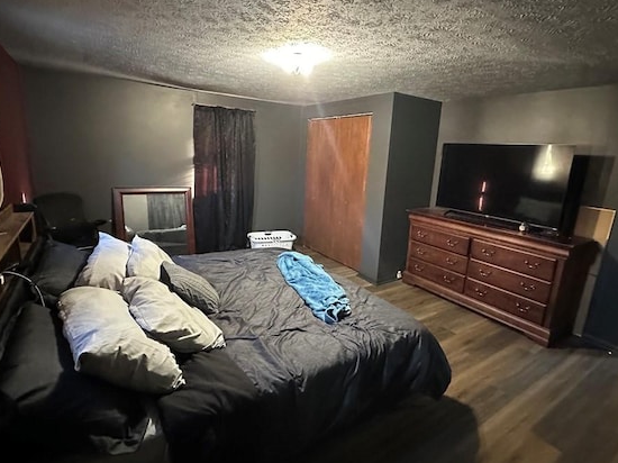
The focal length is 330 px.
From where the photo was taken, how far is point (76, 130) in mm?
3571

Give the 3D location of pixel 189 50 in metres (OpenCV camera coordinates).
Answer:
(-0.84, -1.28, 2.37)

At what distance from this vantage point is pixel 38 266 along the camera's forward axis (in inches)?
70.6

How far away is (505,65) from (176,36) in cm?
222

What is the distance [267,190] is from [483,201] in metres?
2.91

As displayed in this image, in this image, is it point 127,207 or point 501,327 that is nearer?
point 501,327

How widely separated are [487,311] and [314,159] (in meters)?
2.96

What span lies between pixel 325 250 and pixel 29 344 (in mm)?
3833

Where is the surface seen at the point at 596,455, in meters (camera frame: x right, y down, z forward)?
(1.52, 1.19, 1.70)

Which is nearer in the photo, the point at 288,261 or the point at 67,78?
the point at 288,261

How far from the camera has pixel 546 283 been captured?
2671mm

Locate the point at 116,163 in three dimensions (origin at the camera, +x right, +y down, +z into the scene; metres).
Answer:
(-2.15, -0.76, 3.83)

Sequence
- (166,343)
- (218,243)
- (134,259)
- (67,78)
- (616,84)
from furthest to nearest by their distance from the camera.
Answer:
(218,243) → (67,78) → (616,84) → (134,259) → (166,343)

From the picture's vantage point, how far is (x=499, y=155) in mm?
3110

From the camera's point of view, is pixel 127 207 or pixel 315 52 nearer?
pixel 315 52

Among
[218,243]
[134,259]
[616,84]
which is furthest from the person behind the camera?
[218,243]

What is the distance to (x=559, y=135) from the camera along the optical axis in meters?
2.91

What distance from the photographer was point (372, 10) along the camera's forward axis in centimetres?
153

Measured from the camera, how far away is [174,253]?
4.22 meters

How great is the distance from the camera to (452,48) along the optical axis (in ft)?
6.55

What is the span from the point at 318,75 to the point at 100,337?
2577 mm

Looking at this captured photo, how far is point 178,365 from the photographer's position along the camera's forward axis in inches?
56.2

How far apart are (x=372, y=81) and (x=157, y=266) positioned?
2387 millimetres
